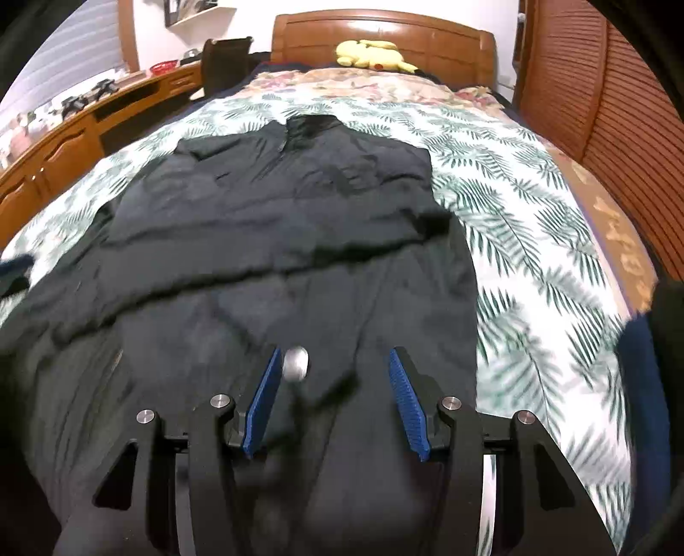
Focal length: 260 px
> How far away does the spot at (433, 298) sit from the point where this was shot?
Around 19 centimetres.
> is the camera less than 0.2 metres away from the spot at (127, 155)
No.
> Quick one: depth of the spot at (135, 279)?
Around 18 centimetres.
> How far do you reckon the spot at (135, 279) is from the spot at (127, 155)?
Around 65 centimetres.
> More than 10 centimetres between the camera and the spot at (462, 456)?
No.
